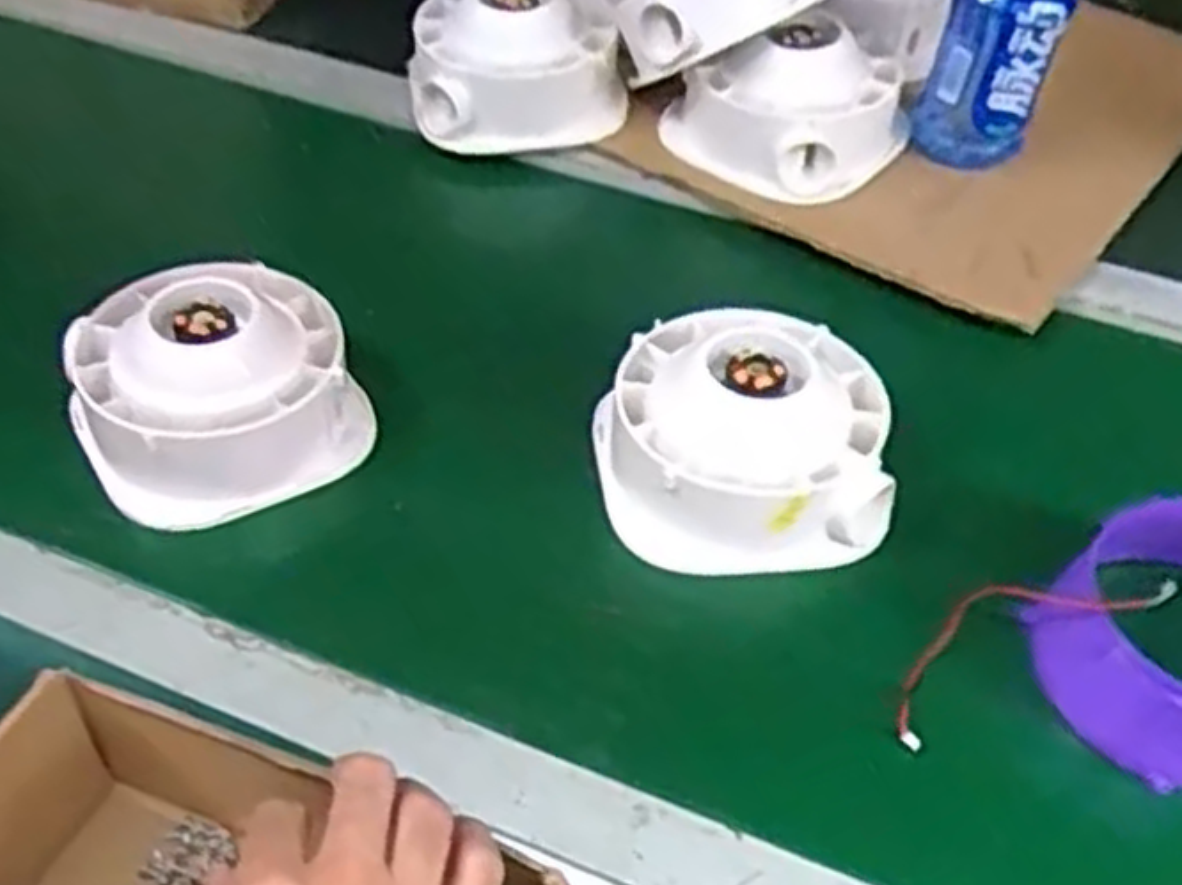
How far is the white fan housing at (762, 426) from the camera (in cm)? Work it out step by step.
Edges: (591, 434), (890, 434)
True size ≈ 14.1 cm
Apparent size = 890 − 591 = 299 px
Focal length ≈ 1270 px
Depth = focal length × true size ÷ apparent size = 1270 × 14.1 ÷ 299 = 59.9 cm
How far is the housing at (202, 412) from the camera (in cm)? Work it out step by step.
Edges: (74, 435), (345, 334)
True size ≈ 14.2 cm
Apparent size = √((345 − 74)² + (435 − 334)²) = 289 px
Depth = focal length × true size ÷ apparent size = 1270 × 14.2 ÷ 289 = 62.4 cm
